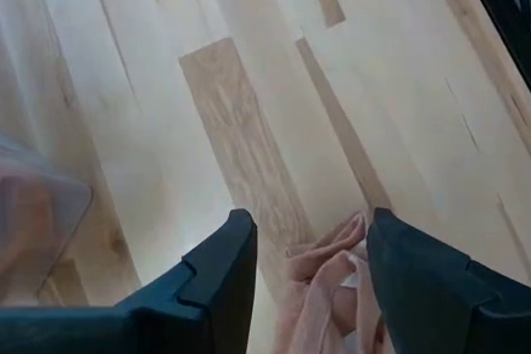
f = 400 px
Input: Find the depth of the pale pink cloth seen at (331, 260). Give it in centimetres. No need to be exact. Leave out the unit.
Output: 24
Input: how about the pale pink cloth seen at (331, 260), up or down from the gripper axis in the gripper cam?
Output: down
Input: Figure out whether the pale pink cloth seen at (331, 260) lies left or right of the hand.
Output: right
